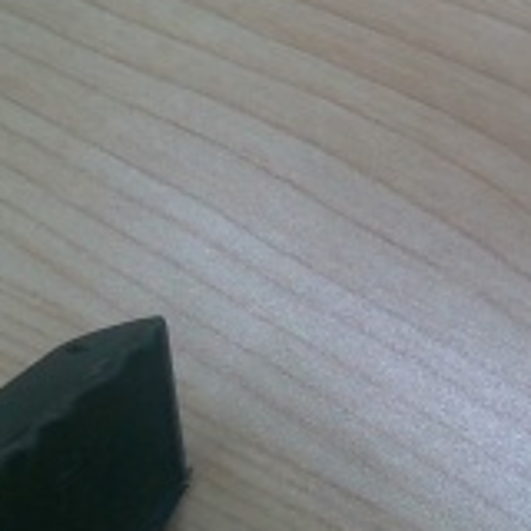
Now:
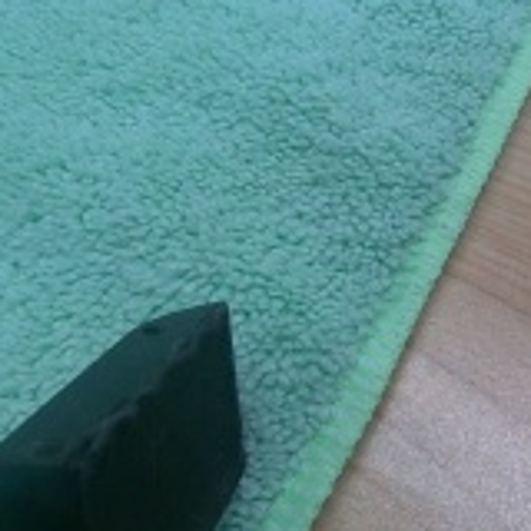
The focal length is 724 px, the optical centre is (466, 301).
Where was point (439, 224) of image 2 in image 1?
moved
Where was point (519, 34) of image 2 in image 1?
out of view
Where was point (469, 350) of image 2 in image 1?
out of view
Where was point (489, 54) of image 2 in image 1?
out of view
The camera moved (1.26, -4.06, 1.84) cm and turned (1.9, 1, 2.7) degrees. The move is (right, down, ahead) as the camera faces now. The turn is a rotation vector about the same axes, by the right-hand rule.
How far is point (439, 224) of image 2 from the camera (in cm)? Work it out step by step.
Match in image 1: it moved, so can't triangulate
Depth: about 11.8 cm
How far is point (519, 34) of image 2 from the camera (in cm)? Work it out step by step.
Match in image 1: out of view, so can't triangulate
Depth: about 13.0 cm
